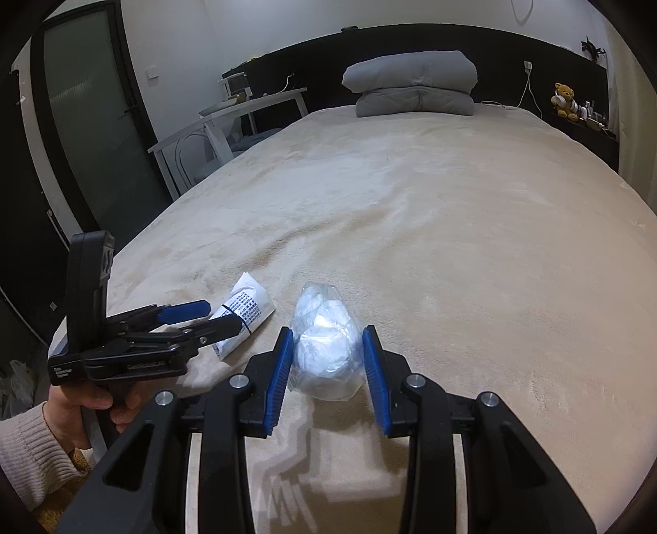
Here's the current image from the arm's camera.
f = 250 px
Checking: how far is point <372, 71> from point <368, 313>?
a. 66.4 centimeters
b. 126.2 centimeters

b.

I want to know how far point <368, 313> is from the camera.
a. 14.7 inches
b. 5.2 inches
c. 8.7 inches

c.

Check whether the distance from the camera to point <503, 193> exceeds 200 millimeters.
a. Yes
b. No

a.

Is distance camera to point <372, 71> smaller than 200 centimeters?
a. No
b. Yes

b.

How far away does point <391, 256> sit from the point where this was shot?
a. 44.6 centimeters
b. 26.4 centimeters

b.

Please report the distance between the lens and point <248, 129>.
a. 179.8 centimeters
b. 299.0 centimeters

a.

